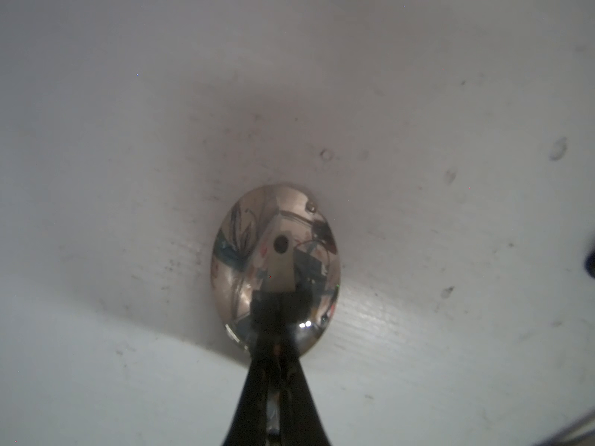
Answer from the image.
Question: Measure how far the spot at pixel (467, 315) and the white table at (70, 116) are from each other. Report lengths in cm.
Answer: 13.2

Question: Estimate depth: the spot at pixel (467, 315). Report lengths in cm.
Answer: 9.1

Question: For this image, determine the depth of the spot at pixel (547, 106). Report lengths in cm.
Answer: 6.9

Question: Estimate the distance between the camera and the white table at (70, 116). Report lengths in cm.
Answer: 5.8

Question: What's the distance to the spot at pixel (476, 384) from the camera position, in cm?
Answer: 10.4

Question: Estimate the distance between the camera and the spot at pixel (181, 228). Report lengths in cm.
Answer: 7.1

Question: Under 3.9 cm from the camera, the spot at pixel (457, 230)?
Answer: no

